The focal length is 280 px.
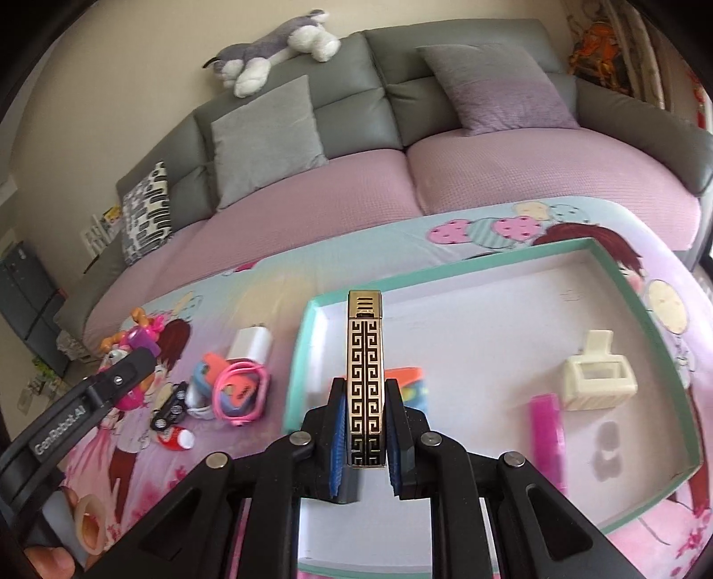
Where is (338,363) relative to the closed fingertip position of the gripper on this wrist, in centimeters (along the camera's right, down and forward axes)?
(-2.2, 0.6, 11.2)

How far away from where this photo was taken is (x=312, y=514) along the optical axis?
0.158 metres

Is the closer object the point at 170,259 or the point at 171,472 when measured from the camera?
the point at 171,472

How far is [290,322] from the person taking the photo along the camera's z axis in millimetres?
301

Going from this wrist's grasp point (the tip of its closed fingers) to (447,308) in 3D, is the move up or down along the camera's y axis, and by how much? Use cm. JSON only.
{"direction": "up", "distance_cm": 4.2}

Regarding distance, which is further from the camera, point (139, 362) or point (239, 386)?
point (239, 386)

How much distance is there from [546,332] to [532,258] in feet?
0.240

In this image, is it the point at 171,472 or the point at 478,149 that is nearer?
the point at 171,472

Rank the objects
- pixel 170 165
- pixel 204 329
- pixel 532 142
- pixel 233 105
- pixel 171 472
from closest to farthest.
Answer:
pixel 171 472 < pixel 204 329 < pixel 532 142 < pixel 233 105 < pixel 170 165

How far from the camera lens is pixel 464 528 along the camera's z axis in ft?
0.143

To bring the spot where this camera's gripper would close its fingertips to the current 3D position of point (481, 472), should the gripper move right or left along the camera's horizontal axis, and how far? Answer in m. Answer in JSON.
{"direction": "right", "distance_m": 0.035}

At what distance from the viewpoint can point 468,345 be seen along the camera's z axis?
207 millimetres

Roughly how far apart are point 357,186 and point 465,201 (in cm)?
23.8

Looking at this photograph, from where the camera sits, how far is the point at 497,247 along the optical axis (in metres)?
0.266

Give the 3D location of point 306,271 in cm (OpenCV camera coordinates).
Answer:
(-7.4, -5.8, 35.9)

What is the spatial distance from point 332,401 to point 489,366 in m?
0.139

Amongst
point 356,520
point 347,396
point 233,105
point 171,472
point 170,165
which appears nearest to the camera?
point 347,396

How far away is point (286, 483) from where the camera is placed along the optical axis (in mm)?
60

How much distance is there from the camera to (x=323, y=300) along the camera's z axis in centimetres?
26.2

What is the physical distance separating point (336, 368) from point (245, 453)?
11.8cm

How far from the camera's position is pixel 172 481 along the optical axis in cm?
20.1

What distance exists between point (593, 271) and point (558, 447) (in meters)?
0.176

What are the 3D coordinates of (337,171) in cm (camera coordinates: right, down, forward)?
(-6.4, -37.8, 65.2)

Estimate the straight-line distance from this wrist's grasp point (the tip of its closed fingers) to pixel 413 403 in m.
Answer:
0.058

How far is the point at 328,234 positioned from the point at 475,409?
0.360m

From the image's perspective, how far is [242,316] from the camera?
0.340m

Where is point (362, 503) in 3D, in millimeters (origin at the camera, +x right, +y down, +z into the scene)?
(1, 128, 154)
